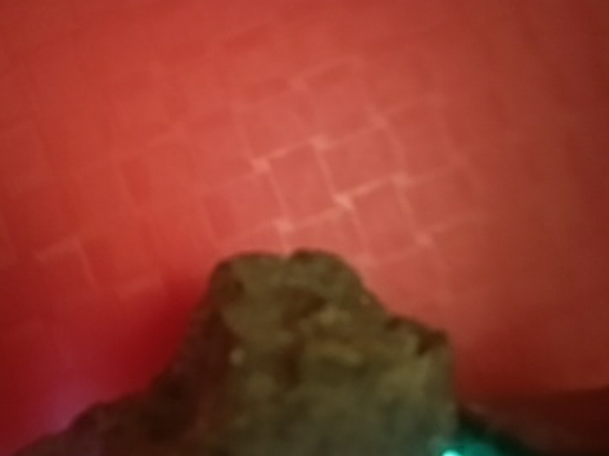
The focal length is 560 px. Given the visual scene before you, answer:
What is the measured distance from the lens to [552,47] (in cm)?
11.2

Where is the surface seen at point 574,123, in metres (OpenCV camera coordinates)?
(0.050, -0.019, 0.111)

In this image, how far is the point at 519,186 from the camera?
10.8cm

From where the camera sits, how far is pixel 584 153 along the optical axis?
0.111m

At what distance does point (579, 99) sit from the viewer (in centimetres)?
11.2

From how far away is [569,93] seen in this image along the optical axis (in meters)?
0.111

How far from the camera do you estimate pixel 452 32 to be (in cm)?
10.8

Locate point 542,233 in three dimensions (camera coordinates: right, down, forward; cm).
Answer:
(4.4, 0.1, 10.8)

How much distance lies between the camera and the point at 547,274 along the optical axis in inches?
4.24

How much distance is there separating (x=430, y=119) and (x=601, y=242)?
0.040 m

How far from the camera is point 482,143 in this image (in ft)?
0.353

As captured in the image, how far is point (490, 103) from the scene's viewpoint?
109mm

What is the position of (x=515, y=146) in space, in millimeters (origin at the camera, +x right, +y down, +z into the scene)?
(38, -15, 109)
